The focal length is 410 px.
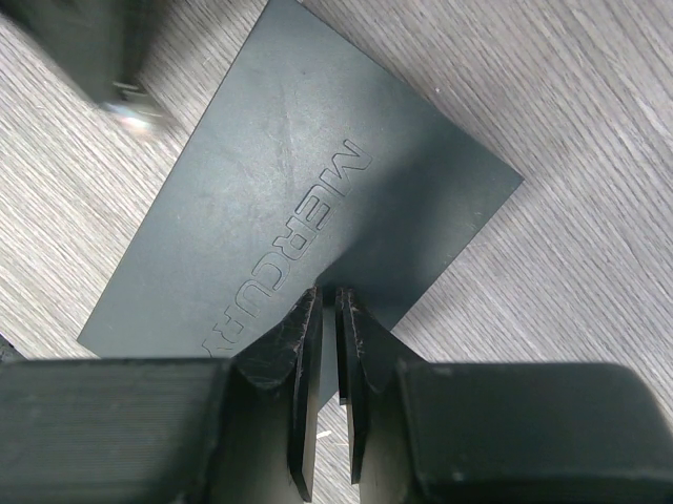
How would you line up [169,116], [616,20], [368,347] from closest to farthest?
[368,347], [616,20], [169,116]

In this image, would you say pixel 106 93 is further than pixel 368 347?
Yes

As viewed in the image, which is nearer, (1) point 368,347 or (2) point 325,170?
(1) point 368,347

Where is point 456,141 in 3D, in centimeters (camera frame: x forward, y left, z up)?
(13.2, -3.8, 3.6)

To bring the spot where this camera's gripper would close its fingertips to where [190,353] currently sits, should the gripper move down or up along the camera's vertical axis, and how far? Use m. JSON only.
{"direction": "down", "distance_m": 0.023}

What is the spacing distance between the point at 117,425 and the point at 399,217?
11.9cm

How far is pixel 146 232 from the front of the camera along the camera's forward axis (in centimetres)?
15.3

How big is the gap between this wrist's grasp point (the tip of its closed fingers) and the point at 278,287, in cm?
2.1

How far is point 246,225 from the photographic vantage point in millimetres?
148

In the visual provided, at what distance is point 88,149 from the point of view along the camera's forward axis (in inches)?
6.82

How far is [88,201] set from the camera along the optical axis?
0.591 ft

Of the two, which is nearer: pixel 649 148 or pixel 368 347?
pixel 368 347

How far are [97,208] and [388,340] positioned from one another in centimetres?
15.1

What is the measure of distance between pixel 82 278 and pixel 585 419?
212 millimetres

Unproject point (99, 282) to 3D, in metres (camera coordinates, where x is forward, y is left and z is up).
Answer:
(0.191, 0.112, -0.015)

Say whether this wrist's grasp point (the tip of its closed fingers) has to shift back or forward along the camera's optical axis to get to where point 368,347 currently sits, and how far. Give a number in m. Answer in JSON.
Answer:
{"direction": "back", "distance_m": 0.058}

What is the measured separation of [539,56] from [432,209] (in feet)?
0.224

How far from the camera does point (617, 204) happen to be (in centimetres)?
15.6

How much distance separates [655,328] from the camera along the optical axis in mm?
168

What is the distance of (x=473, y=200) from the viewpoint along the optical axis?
137 mm

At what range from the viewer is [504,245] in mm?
165

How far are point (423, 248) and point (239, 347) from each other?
0.082 meters

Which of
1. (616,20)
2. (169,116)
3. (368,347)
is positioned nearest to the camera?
(368,347)

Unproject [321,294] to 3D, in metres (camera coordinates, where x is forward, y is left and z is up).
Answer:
(0.150, 0.006, -0.016)

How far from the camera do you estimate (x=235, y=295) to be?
0.514 feet

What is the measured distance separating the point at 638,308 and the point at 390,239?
110mm

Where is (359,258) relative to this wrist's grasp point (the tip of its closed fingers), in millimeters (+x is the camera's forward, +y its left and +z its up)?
(-2, -10, 15)
